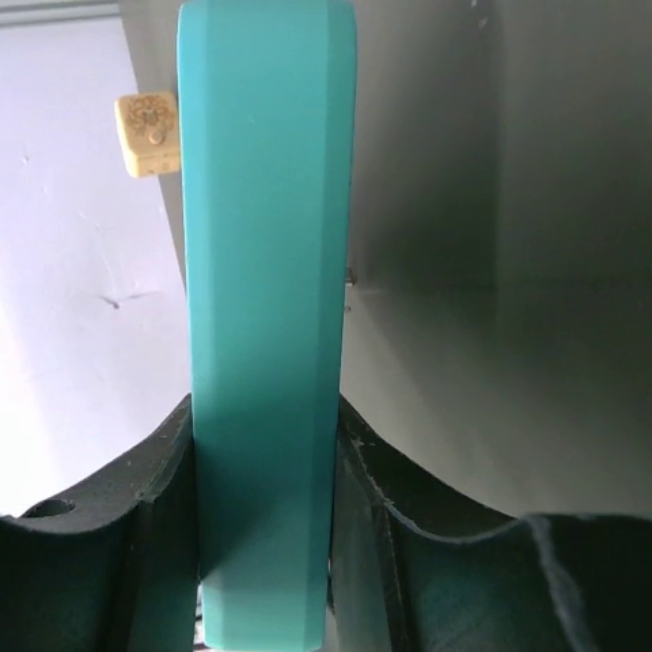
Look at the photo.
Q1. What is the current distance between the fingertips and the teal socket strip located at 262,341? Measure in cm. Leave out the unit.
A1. 5.3

